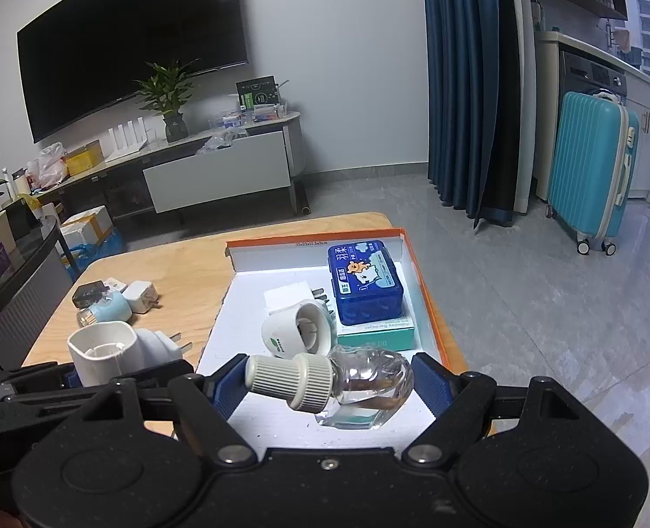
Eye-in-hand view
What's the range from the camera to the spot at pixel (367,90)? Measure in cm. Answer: 142.0 centimeters
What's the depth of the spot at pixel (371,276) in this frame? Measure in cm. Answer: 27.4 centimeters
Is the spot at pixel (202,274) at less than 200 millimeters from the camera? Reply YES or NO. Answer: NO
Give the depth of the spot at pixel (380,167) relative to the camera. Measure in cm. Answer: 166.0 centimeters
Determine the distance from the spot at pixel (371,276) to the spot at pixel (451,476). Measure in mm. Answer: 229 millimeters
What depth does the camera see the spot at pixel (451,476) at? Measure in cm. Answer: 4.7 centimeters
